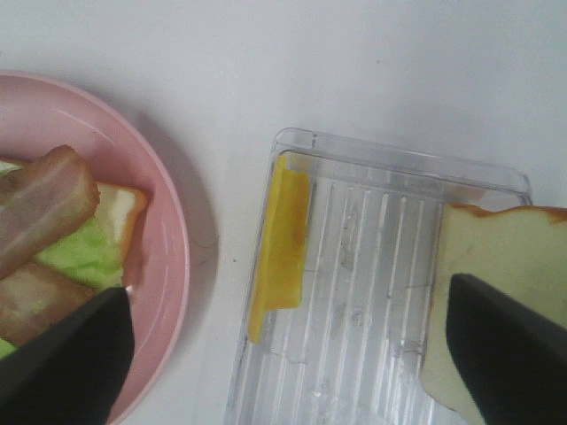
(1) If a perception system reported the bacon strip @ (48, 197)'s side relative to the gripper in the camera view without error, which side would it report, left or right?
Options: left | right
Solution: left
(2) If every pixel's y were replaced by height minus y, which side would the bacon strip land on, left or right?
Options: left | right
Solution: left
